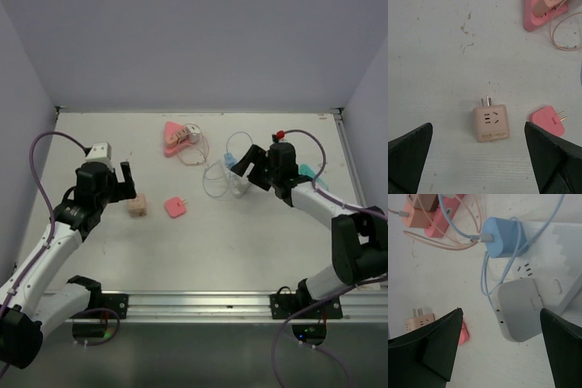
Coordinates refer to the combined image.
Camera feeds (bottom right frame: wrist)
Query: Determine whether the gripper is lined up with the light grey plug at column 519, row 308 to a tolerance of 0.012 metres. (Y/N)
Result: N
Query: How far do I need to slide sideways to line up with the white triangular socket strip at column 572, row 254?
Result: Around 0.069 metres right.
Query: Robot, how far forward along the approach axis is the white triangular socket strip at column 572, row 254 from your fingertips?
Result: 0.046 metres more.
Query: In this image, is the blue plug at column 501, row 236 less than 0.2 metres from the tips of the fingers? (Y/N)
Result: Y
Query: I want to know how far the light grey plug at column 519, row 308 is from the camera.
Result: The light grey plug at column 519, row 308 sits about 0.169 metres away.
